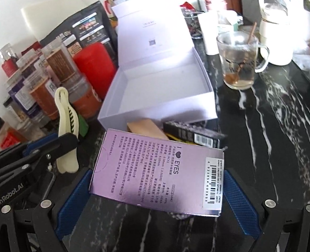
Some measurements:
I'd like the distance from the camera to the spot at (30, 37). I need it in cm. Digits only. 36.1
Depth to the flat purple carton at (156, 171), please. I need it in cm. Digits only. 10.4
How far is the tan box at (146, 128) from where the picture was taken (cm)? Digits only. 26.6
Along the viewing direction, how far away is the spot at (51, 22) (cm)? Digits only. 42.0
